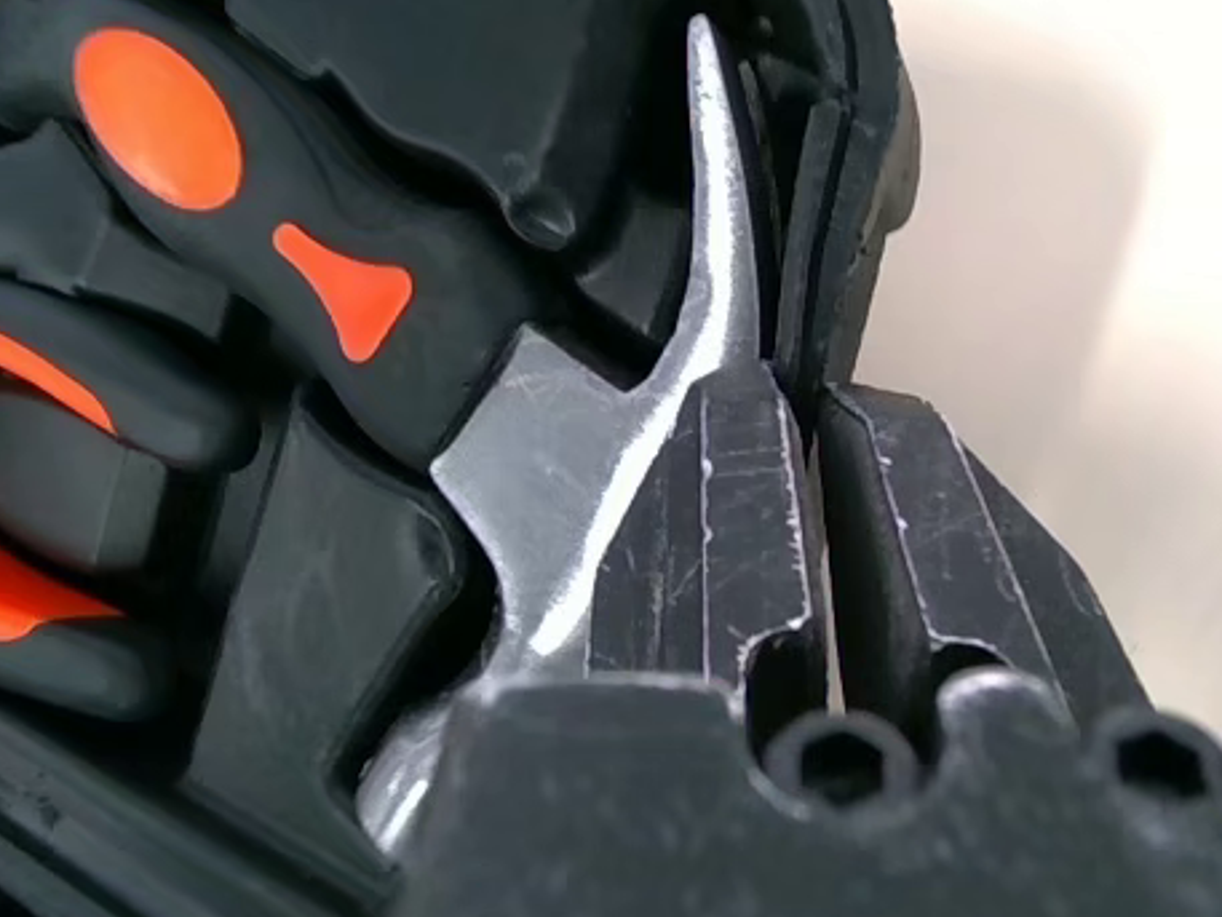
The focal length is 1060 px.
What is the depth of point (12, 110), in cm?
16.9
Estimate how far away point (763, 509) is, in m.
0.074
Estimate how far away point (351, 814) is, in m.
0.131
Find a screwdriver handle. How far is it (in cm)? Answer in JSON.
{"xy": [402, 292], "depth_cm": 13.7}
